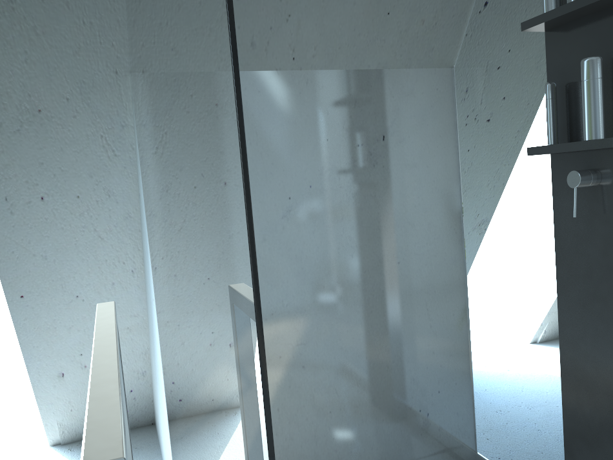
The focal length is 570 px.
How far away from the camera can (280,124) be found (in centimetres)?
167

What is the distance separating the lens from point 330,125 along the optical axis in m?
1.73

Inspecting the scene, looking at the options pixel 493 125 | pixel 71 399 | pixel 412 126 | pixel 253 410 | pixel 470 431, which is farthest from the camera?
pixel 71 399

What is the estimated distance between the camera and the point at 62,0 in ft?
4.50

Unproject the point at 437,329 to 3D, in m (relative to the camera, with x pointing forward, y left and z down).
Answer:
(1.89, -0.43, 0.33)

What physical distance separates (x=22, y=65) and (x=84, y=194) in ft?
1.39

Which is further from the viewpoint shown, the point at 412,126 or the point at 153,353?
the point at 153,353

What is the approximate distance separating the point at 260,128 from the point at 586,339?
1.02 meters

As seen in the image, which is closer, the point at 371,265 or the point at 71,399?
the point at 371,265

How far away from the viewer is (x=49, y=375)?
2186 mm

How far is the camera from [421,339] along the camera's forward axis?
187 cm

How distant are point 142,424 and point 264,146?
61.6 inches

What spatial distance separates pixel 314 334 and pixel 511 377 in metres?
0.62

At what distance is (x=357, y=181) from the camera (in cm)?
176

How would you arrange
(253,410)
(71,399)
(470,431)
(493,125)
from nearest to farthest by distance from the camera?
1. (253,410)
2. (493,125)
3. (470,431)
4. (71,399)

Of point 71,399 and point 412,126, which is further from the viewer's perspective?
point 71,399

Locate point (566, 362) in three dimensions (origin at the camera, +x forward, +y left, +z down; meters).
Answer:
(1.43, -0.65, 0.33)

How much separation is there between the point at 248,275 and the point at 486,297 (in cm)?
153

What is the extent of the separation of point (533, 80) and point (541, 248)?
452 mm

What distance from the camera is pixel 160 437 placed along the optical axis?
2227 mm

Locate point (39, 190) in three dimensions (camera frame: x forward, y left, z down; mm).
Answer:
(1671, 775, -116)

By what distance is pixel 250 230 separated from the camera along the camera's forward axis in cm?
41

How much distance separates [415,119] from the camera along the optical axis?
1818 millimetres
